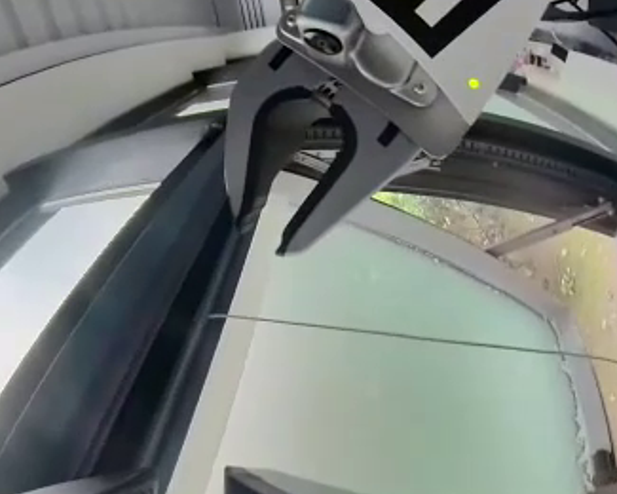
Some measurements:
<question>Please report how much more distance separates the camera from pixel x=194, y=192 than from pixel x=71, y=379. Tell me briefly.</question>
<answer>About 17.4 cm further away.</answer>
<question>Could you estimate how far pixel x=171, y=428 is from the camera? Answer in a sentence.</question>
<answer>Its depth is about 12.0 cm.</answer>
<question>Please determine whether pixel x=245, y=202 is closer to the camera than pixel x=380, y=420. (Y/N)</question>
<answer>Y</answer>
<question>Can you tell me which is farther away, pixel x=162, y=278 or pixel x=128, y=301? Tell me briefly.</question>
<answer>Looks like pixel x=162, y=278.</answer>
